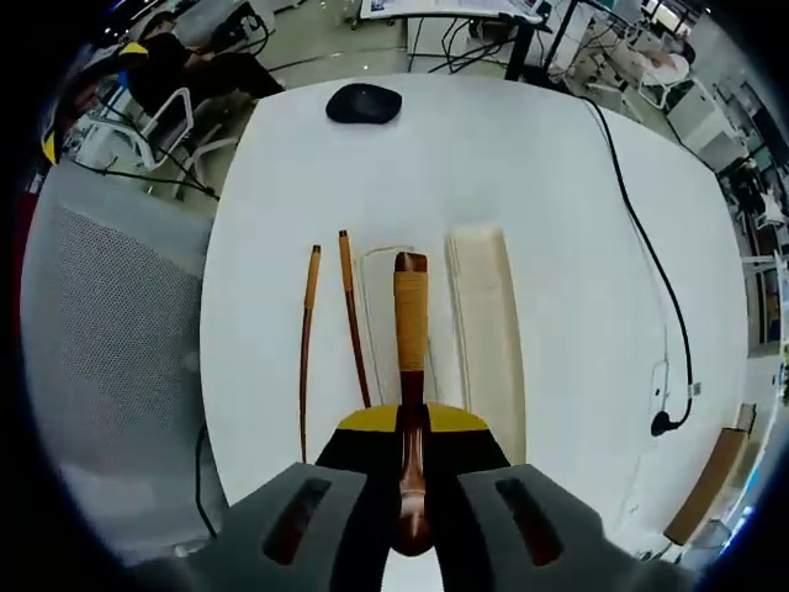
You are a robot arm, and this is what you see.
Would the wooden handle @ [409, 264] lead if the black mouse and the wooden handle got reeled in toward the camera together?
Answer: Yes.
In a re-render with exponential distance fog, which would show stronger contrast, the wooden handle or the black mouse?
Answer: The wooden handle.
